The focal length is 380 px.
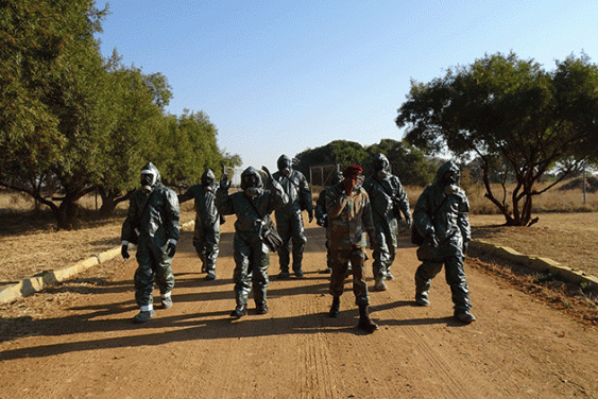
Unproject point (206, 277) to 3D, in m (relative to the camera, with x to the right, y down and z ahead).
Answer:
(-1.82, 1.54, 7.45)

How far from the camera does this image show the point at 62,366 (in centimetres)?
381

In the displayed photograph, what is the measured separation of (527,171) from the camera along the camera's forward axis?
13807 mm

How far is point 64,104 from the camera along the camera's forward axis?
459 inches

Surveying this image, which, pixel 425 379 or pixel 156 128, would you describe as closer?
pixel 425 379

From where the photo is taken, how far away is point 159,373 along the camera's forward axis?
12.0 feet

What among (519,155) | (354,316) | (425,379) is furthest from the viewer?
(519,155)

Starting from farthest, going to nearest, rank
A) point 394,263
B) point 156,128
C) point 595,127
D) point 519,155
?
1. point 156,128
2. point 519,155
3. point 595,127
4. point 394,263

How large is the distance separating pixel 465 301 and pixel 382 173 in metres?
2.57

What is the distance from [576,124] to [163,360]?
44.1ft

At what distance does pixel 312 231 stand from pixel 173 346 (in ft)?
33.4

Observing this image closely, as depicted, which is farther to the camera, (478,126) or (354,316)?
(478,126)

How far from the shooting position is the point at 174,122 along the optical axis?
86.0ft

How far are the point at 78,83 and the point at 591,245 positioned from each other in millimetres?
14906

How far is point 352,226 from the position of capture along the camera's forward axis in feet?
16.0

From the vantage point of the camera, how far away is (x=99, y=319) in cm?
521

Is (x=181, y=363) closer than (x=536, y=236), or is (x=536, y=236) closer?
(x=181, y=363)

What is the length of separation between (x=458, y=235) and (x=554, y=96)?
30.5ft

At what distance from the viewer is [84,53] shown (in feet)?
41.0

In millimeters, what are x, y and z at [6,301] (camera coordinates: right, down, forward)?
(-4493, 1577, 5713)

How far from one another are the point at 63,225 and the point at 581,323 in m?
18.3

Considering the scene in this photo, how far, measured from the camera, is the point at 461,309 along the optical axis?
5069 mm

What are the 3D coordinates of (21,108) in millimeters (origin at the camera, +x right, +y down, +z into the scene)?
(-6017, -1968, 8136)
